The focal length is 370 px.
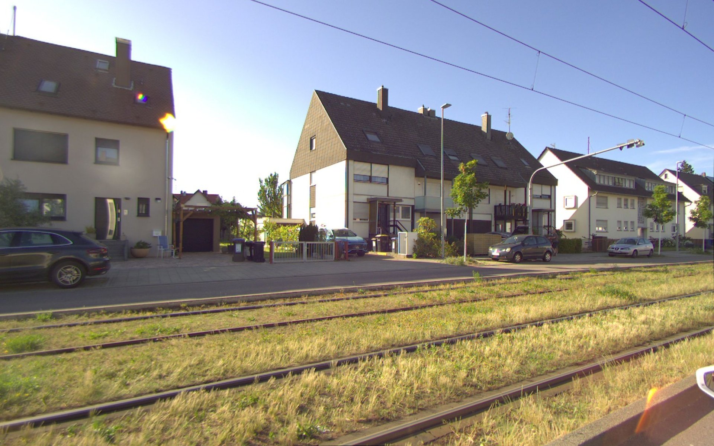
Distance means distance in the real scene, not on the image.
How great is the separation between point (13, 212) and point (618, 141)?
2611cm

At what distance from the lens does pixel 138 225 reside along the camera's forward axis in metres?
18.8

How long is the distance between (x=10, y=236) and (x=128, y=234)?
31.7 feet

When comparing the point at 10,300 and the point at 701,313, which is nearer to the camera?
the point at 701,313

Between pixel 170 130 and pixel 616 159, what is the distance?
57.2 meters

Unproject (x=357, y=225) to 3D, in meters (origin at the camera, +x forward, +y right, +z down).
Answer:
(25.73, -0.15, 0.00)

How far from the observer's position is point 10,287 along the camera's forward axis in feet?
31.1

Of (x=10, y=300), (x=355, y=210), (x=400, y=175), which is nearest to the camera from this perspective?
(x=10, y=300)

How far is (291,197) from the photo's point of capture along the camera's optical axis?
34.0m

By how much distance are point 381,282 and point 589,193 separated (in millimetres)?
40244

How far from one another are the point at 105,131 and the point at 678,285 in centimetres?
2349

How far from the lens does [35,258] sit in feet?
31.1

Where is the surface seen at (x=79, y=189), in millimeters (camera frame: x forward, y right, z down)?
(17563, -13464, -1676)

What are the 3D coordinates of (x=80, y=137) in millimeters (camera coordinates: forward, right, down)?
(17588, -13406, -4056)

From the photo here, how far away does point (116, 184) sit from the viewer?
60.3ft

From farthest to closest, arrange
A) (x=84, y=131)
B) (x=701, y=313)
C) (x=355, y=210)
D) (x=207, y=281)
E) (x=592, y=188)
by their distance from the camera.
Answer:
(x=592, y=188) → (x=355, y=210) → (x=84, y=131) → (x=207, y=281) → (x=701, y=313)

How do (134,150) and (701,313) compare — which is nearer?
(701,313)

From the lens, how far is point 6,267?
914 centimetres

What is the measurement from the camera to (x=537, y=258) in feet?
66.4

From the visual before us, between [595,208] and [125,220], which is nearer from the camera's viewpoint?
[125,220]

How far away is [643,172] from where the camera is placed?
5298cm

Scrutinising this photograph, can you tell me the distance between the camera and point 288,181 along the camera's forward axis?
34562 millimetres

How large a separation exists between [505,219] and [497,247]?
51.1 feet
